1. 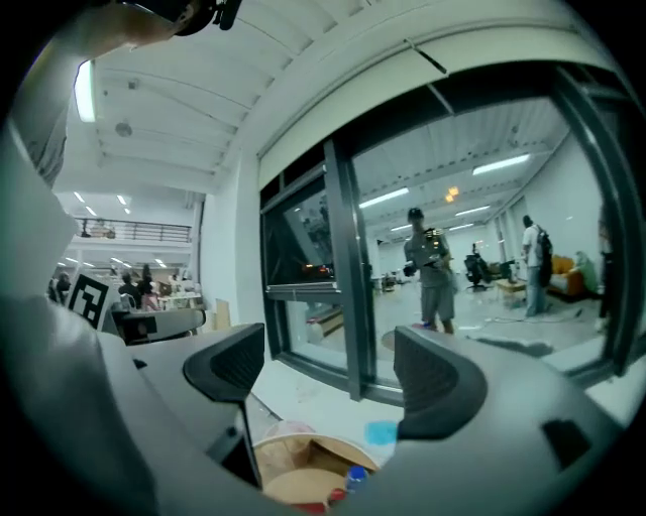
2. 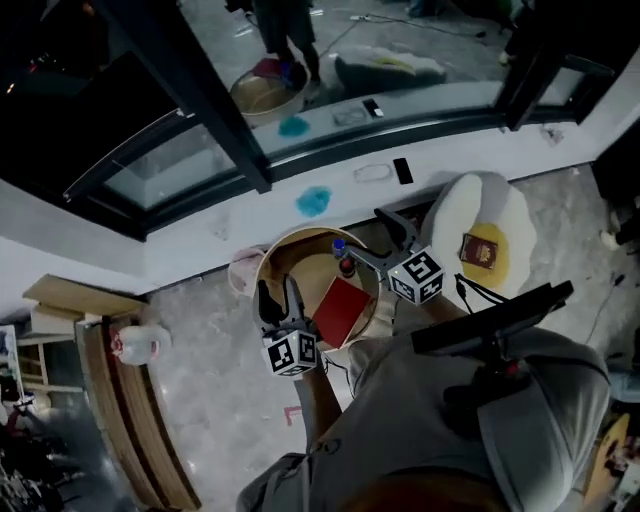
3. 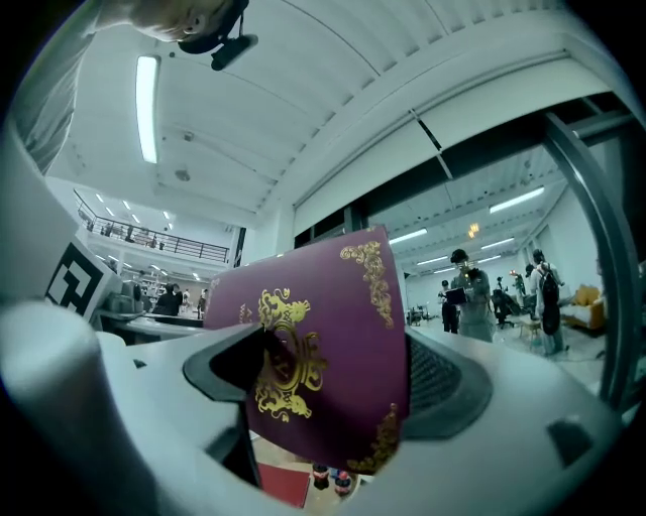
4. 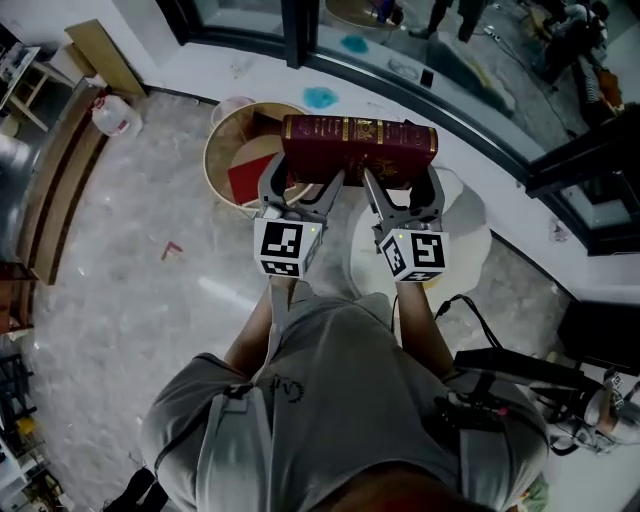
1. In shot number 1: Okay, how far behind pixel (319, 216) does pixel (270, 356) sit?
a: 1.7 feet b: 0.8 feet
b
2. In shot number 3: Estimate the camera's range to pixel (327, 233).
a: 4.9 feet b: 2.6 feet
a
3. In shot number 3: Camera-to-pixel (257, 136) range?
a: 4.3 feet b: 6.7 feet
a
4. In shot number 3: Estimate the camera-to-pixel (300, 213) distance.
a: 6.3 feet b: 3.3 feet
a
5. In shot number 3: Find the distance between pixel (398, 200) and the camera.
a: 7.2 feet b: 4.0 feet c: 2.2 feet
b
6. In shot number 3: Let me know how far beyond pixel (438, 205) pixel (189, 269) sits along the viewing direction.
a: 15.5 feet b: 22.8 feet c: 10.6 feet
c
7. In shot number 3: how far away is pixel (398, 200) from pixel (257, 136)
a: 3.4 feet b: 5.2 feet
b
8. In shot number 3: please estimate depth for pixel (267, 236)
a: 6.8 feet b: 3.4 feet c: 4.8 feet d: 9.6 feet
a
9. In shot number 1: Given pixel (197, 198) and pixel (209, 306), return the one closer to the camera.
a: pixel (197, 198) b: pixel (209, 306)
b
